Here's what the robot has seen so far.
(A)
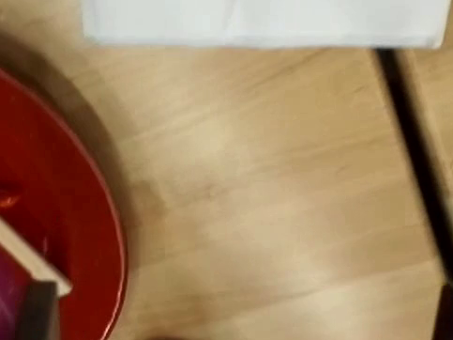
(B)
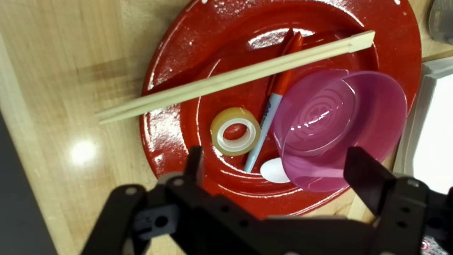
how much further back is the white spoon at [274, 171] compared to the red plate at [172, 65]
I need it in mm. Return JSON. {"answer_mm": 87}
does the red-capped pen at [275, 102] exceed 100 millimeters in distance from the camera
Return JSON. {"answer": true}
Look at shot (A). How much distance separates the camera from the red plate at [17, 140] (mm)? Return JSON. {"answer_mm": 347}
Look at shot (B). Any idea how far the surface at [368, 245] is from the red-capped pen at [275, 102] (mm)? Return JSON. {"answer_mm": 169}
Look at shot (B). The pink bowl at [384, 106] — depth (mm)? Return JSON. {"answer_mm": 246}
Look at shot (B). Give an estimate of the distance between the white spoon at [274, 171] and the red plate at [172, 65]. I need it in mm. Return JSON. {"answer_mm": 156}
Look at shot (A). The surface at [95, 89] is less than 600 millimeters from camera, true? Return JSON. {"answer": true}
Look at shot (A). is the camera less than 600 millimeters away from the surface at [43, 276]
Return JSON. {"answer": true}
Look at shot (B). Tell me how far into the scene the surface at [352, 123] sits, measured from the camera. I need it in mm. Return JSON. {"answer_mm": 274}
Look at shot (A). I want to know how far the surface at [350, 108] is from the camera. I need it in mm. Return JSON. {"answer_mm": 355}
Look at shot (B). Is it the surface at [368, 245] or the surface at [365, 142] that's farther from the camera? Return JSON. {"answer": "surface at [365, 142]"}
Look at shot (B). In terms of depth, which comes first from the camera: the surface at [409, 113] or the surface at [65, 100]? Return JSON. {"answer": "surface at [65, 100]"}
